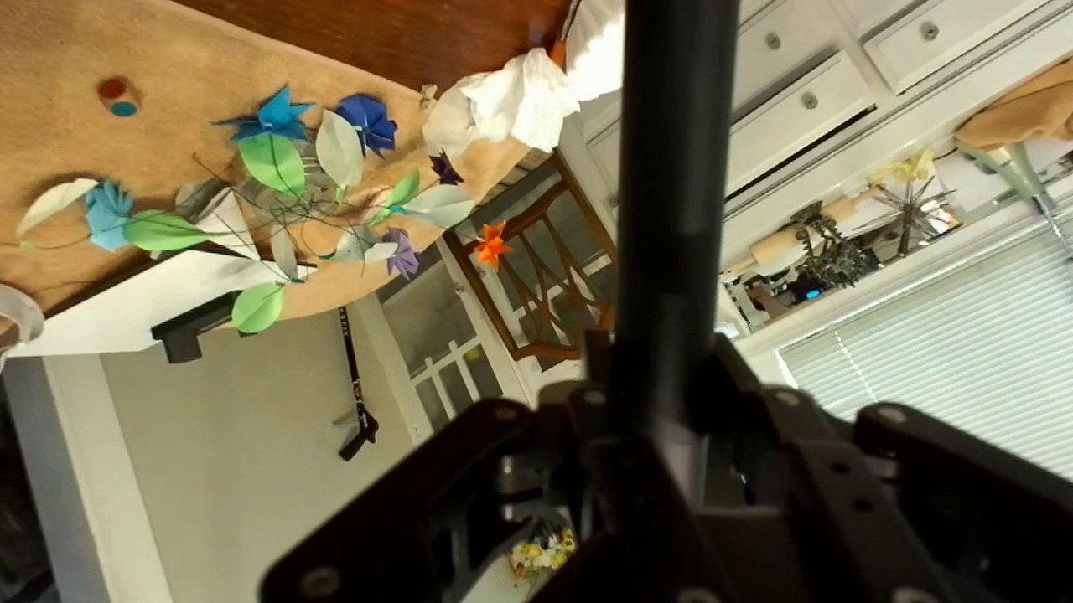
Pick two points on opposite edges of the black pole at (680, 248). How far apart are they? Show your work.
True size ~ 2.2 cm
Opposite edges: (619, 246), (719, 250)
Apparent size = sqrt((719 - 619)**2 + (250 - 246)**2) = 100 px
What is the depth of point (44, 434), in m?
1.594
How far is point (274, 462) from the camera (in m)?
1.927
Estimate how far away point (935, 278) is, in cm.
170.8
